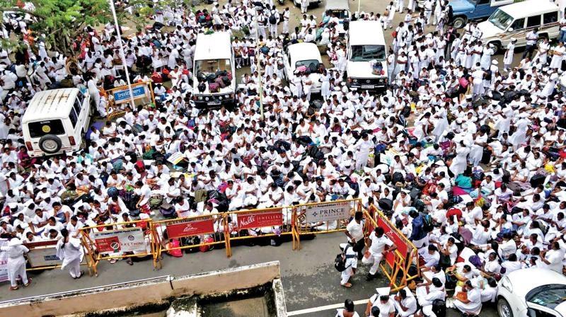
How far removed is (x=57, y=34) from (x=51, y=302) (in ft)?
43.5

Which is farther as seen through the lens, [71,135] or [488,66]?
[488,66]

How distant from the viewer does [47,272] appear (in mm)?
10203

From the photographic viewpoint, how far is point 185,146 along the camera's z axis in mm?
13719

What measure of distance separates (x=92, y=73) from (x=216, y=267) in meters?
10.8

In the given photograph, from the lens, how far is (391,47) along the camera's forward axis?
20.1 meters

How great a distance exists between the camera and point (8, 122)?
14.9 meters

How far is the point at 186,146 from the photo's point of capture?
44.8 ft

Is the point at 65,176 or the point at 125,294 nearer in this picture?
the point at 125,294

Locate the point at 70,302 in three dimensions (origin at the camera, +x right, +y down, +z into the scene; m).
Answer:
(-2.66, 1.80, 6.23)

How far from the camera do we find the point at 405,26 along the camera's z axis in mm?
19125

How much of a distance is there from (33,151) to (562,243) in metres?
12.9

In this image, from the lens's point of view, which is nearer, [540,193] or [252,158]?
[540,193]

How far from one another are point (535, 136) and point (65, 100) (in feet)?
41.8

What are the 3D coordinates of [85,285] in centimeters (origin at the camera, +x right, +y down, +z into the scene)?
(-392, 253, 988)

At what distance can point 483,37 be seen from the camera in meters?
18.5

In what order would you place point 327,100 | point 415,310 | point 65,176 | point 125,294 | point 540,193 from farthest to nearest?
1. point 327,100
2. point 65,176
3. point 540,193
4. point 415,310
5. point 125,294

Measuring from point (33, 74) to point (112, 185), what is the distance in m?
7.99

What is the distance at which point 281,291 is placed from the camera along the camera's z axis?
6.24 metres

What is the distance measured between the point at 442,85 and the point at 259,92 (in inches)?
231

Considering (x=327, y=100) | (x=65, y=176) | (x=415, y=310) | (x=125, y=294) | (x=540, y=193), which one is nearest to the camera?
(x=125, y=294)

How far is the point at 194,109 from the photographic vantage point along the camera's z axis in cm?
1562

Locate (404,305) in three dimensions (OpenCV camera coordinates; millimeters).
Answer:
(2076, 2512, 8500)
